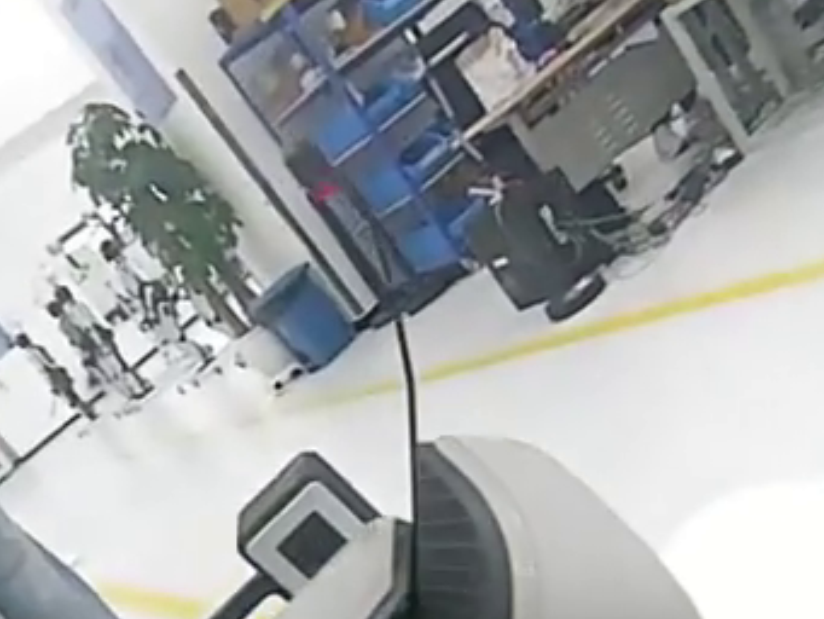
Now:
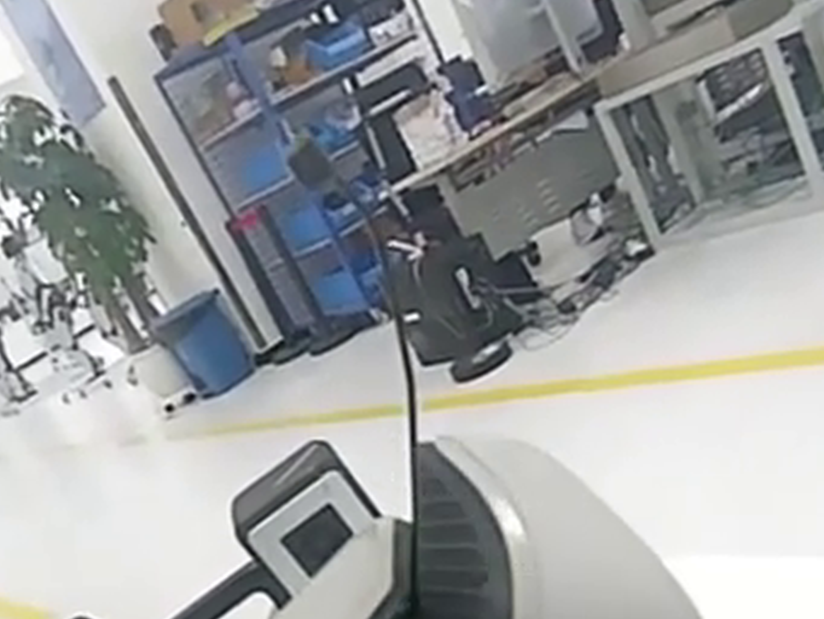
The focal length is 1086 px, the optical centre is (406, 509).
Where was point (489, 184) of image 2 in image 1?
[563, 114]
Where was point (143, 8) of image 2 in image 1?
out of view
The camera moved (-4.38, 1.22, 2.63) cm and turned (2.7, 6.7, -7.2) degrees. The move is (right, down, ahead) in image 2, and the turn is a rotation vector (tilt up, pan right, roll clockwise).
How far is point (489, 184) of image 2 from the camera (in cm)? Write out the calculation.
Same point in image 1: (563, 114)
Lens distortion: small
With the camera's turn undone = (563, 114) rotated by (-2.7, -6.7, 7.2) degrees = (477, 190)
Parallax in x = 477 - 489 = -12 px
Pixels from centre = 477 - 406 = 71 px
Depth = (focal length * move right - pixels from centre * move ahead) / parallax = (1086 * (-4.38) - 71 * 2.63) / (-12) = (-4756.68 - 186.73) / (-12) = -4943.41 / (-12) = 412.0 cm
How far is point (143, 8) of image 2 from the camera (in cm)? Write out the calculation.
Same point in image 1: out of view, so can't triangulate
Depth by eye ~ 485.0 cm
